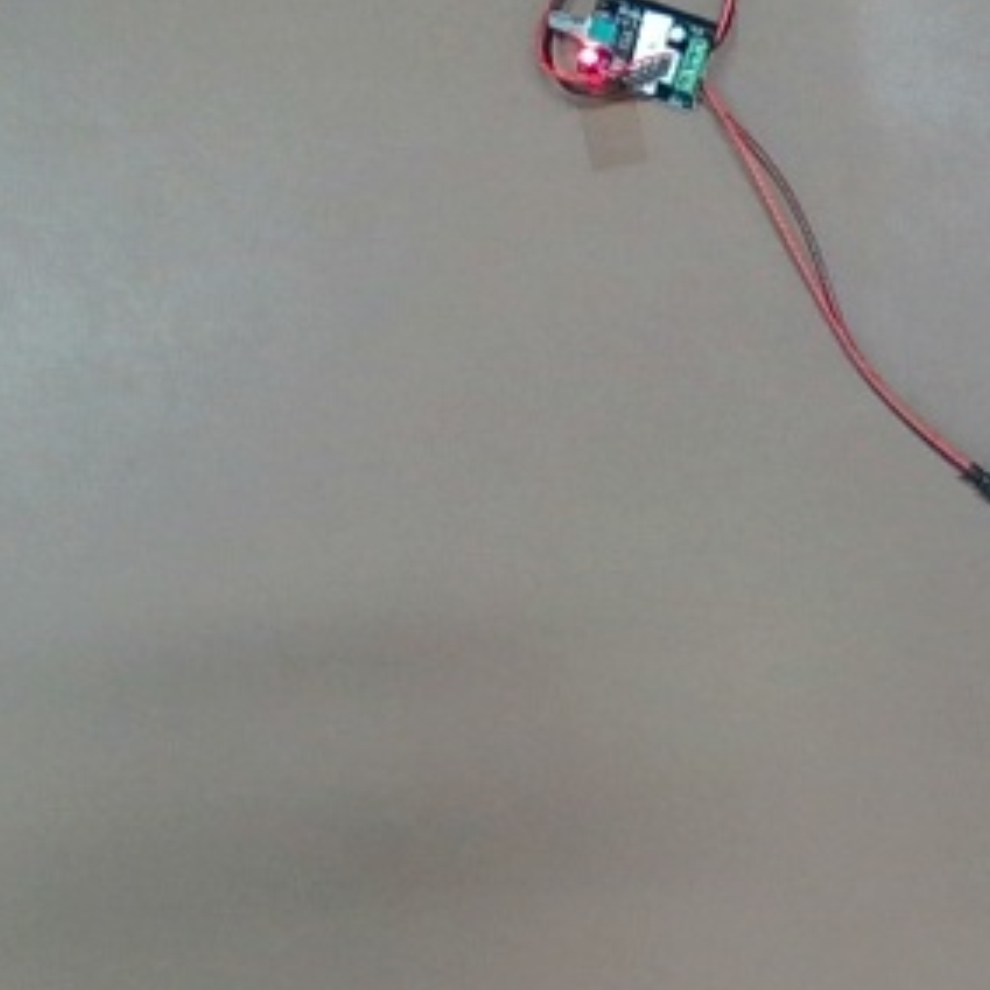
how wide the small circuit board is?
Options: 1.0 centimeters | 1.9 centimeters | 6.5 centimeters | 3.5 centimeters
3.5 centimeters
Give me the depth of the small circuit board.
Options: 88.7 centimeters | 53.2 centimeters
53.2 centimeters
What's your best estimate of how long the small circuit board is?
Options: 8.4 centimeters | 14.0 centimeters | 3.1 centimeters | 5.1 centimeters
5.1 centimeters
